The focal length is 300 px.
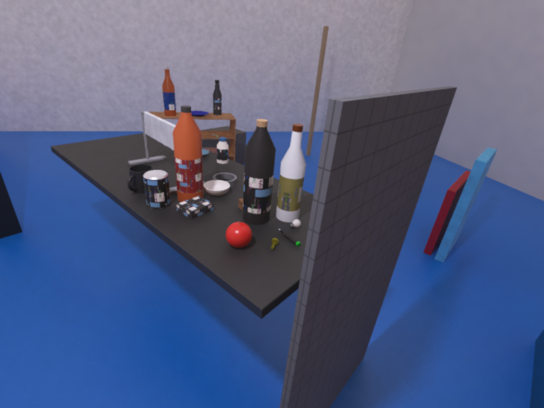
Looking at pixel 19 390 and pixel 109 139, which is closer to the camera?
pixel 19 390

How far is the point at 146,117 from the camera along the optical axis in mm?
1181

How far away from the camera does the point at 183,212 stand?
0.93 metres

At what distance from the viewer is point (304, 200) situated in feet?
3.59

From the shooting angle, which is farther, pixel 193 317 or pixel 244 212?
pixel 193 317

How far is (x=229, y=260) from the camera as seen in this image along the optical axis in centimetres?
75.8

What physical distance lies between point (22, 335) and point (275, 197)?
118.5cm

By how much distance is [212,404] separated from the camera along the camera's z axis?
1.04 m

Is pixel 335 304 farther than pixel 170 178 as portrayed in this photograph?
No

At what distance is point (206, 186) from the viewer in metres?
1.09

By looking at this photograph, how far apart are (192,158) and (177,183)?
110 mm

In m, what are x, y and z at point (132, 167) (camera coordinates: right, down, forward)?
(-0.495, -0.129, 1.050)

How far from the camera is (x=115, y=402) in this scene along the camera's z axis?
1021 mm

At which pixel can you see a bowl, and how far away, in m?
[216, 186], 1.116 m

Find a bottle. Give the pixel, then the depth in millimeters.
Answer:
[258, 175], 843 millimeters

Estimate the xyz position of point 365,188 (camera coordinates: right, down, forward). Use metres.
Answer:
(0.164, -0.027, 0.521)

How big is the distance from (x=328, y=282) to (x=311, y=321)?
82 mm

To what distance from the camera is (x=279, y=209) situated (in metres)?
0.94

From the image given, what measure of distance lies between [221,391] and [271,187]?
782mm
